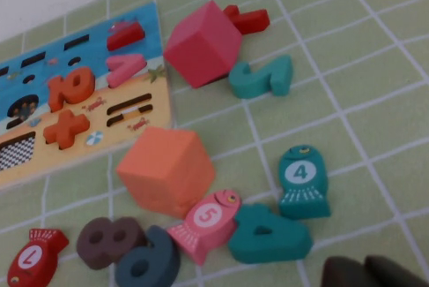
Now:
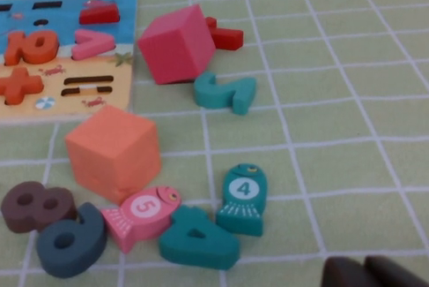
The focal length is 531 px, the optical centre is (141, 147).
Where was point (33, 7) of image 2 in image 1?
[65, 48]
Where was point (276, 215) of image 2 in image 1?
[341, 189]
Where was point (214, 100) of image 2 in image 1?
[252, 88]
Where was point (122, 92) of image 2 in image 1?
[162, 107]
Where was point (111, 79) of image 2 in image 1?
[149, 96]
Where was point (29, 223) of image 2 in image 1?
[105, 259]
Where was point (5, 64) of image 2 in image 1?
[52, 111]
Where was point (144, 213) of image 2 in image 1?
[207, 222]
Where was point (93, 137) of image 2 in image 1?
[141, 162]
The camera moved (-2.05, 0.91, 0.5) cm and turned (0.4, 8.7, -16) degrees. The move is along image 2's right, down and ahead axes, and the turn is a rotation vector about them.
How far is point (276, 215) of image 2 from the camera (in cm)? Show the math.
Same point in image 1: (341, 189)
Lens distortion: small
With the camera's turn undone = (341, 189) rotated by (-0.4, -8.7, 16) degrees = (236, 231)
Parallax in x = 236 − 276 = -40 px
Pixels from centre = 236 − 141 = 95 px
Depth = (focal length × move right − pixels from centre × move ahead) / parallax = (531 × (-2.05) − 95 × 0.5) / (-40) = (-1088.55 − 47.5) / (-40) = -1136.05 / (-40) = 28.4 cm
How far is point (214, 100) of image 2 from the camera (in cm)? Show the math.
Same point in image 1: (252, 88)
Lens distortion: small
With the camera's turn undone = (252, 88) rotated by (-0.4, -8.7, 16) degrees = (182, 114)
Parallax in x = 182 − 214 = -32 px
Pixels from centre = 182 − 141 = 41 px
Depth = (focal length × move right − pixels from centre × move ahead) / parallax = (531 × (-2.05) − 41 × 0.5) / (-32) = (-1088.55 − 20.5) / (-32) = -1109.05 / (-32) = 34.7 cm
